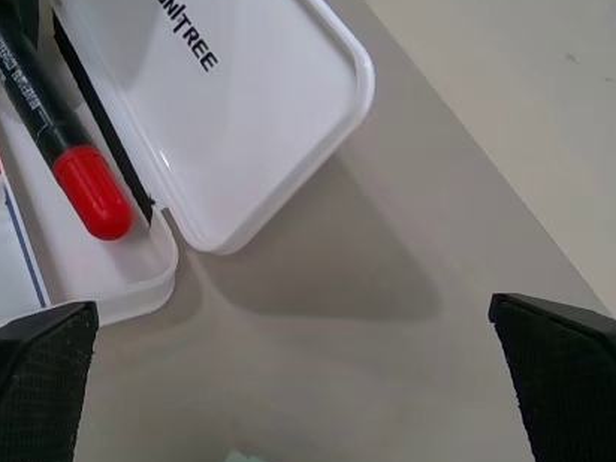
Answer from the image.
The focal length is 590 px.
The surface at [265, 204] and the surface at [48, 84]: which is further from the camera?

The surface at [48, 84].

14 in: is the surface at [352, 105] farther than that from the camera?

No.

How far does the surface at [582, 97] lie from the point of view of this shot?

Roughly 15.3 in.

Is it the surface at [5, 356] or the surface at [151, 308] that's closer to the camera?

The surface at [5, 356].

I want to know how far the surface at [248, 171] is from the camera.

Roughly 7.6 in.

